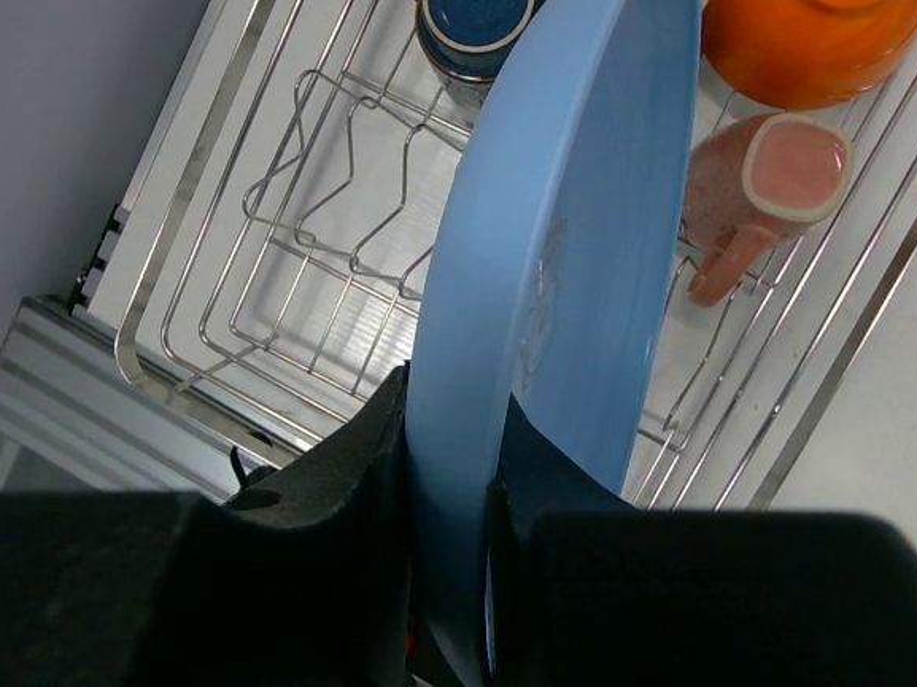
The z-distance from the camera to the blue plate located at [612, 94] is one hundred eighty-five millimetres.
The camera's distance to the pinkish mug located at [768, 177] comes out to two hundred fifty-eight millimetres.
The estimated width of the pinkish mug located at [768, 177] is eighty-eight millimetres.
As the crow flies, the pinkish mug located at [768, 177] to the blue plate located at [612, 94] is one hundred ten millimetres.
